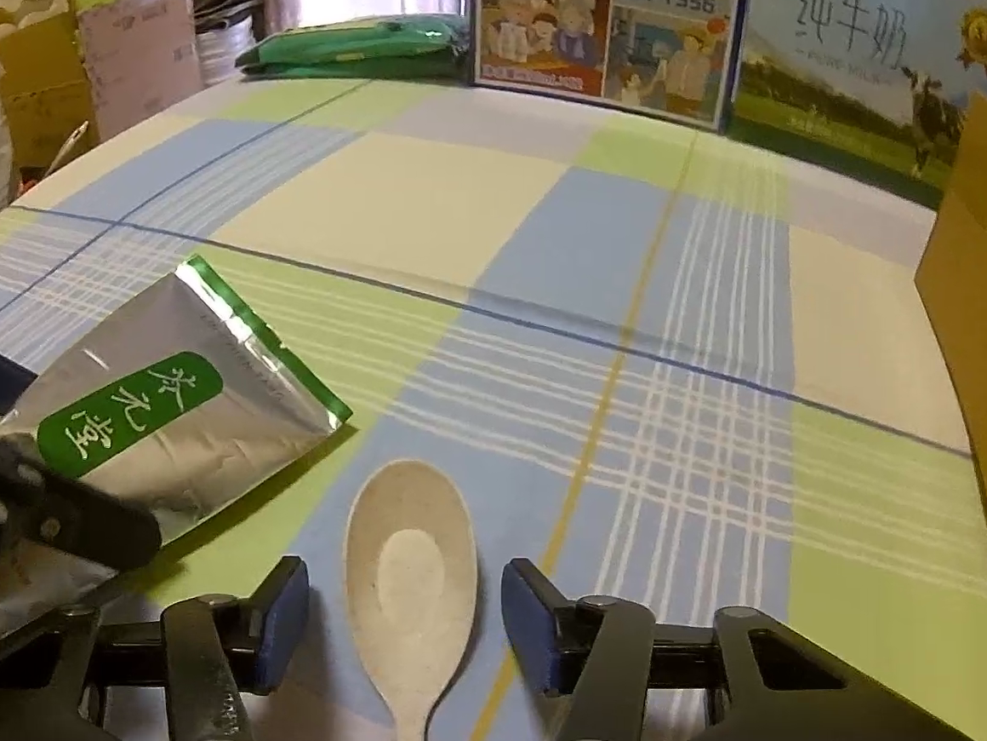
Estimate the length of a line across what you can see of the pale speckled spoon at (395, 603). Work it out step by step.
Real size ≈ 3.1 cm
Endpoints: (345, 605), (479, 600)
Size in pixels = √((479 - 345)² + (605 - 600)²) = 134 px
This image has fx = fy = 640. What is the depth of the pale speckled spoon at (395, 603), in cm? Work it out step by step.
Depth = focal length × real size / size in pixels = 640 × 3.1 / 134 = 14.8 cm
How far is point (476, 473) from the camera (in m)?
0.201
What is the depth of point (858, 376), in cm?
23.0
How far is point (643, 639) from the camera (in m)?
0.083
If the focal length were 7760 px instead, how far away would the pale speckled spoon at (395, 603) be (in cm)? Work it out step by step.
Depth = focal length × real size / size in pixels = 7760 × 3.1 / 134 = 179.5 cm
